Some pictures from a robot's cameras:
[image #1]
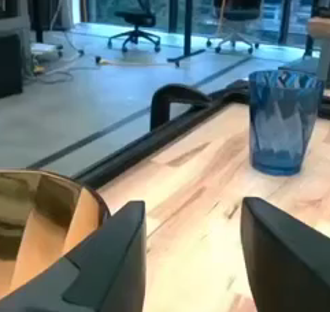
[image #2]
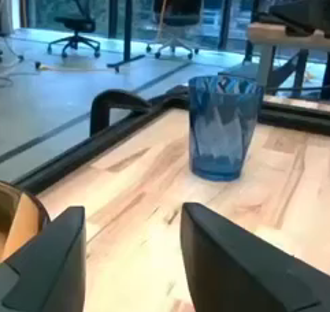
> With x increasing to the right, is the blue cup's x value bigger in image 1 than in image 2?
Yes
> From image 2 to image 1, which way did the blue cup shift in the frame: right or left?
Right
